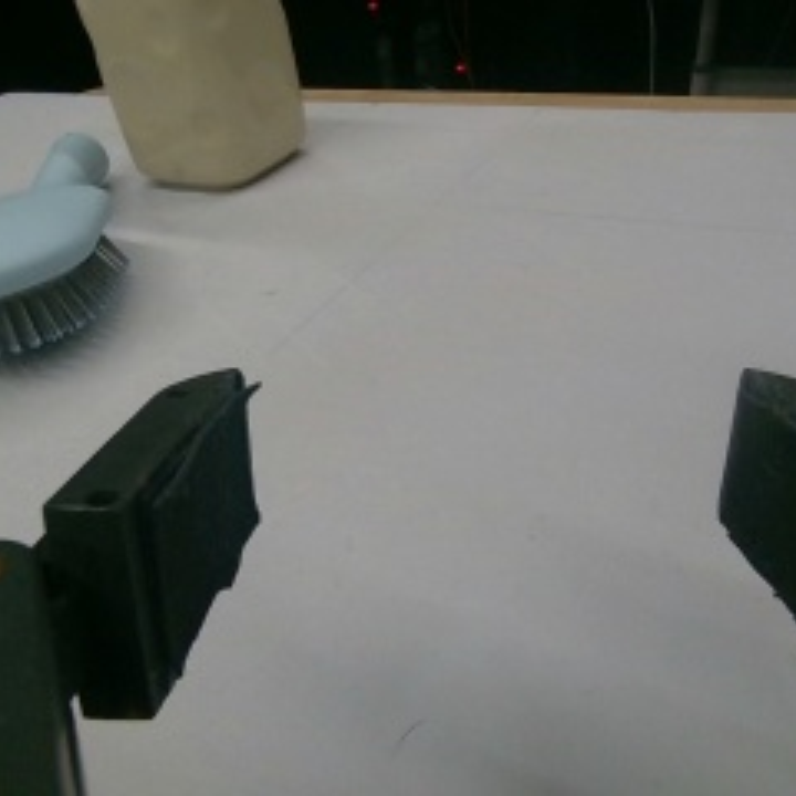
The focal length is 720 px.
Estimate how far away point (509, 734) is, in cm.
13.6
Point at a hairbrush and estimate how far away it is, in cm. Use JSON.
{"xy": [11, 240], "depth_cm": 23.8}
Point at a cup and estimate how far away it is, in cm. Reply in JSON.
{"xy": [197, 84], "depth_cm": 34.5}
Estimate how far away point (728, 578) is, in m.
0.16
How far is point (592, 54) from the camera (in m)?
1.58
